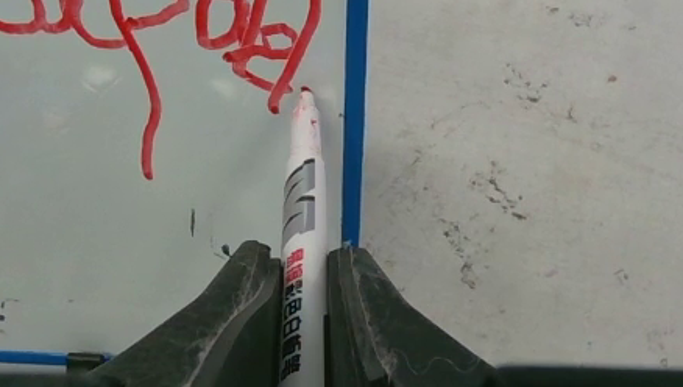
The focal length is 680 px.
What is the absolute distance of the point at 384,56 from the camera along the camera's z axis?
0.33 meters

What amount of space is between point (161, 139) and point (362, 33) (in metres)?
0.07

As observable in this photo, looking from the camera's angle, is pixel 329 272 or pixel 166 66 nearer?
pixel 329 272

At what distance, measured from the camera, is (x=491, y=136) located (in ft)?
1.03

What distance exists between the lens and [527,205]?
0.30 meters

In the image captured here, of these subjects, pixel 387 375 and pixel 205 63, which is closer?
pixel 387 375

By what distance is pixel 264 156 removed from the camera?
8.37 inches

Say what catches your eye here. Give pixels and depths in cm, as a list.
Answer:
- grey marker [300,213]: 14.9 cm

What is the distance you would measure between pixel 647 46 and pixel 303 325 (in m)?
0.28

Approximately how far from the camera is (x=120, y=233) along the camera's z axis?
22.7cm

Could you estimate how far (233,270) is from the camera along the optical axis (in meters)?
0.12

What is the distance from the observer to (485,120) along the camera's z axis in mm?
318

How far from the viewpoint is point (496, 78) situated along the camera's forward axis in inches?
12.81

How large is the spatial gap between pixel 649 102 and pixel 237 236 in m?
0.21

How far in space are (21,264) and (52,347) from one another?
0.04m

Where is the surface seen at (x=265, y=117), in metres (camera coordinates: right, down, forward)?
(-0.023, -0.023, 0.206)

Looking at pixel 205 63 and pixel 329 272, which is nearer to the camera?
pixel 329 272

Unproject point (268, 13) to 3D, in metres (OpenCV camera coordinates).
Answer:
(-0.021, -0.051, 0.190)
